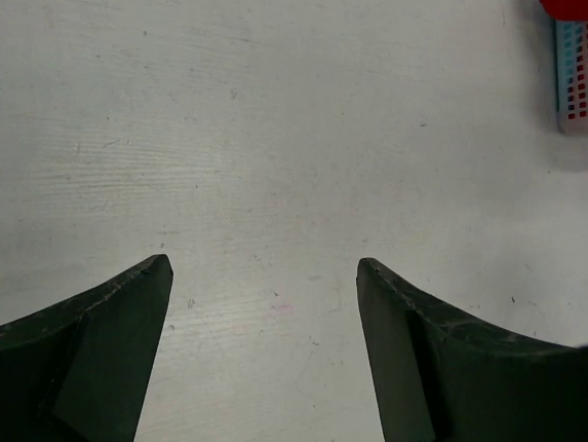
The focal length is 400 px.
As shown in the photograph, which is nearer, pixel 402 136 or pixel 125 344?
pixel 125 344

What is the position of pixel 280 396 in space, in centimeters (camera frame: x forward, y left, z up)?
(31.1, 1.0, -13.6)

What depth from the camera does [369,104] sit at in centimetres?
35.5

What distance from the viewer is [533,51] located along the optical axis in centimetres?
48.5

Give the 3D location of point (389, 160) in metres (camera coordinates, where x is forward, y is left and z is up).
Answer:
(0.368, -0.086, 0.054)

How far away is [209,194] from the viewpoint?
0.281 metres

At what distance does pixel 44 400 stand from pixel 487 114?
0.473 metres

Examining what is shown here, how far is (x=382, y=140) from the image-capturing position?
363 millimetres

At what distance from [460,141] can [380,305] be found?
350 mm

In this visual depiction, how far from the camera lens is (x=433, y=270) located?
15.68 inches

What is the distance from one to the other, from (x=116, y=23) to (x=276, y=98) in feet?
0.392

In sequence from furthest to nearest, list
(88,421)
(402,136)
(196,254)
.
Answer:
(402,136), (196,254), (88,421)

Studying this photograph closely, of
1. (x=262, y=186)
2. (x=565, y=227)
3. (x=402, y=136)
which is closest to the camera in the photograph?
(x=262, y=186)

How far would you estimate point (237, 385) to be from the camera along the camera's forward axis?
29.2 cm

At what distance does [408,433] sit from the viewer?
0.092 m

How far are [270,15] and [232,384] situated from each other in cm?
27.6

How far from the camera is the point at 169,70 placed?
0.265 meters

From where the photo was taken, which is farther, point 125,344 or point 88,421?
point 125,344

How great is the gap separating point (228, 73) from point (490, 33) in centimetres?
31.8

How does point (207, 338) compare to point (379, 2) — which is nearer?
point (207, 338)

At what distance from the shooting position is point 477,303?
43.5 centimetres

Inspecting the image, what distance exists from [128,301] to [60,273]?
156mm

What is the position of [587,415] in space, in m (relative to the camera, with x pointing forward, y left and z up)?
(0.045, -0.032, -0.021)
